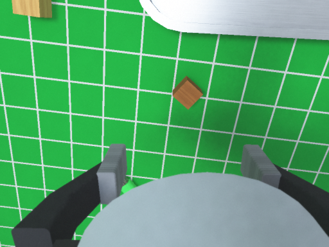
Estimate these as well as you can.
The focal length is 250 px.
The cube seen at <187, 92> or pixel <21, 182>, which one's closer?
the cube seen at <187, 92>
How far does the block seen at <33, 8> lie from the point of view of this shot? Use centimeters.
21.2 cm
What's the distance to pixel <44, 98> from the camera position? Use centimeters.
26.9 cm
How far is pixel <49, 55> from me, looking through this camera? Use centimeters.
25.0 cm
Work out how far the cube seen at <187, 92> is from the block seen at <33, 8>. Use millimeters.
155 mm
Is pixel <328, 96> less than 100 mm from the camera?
no
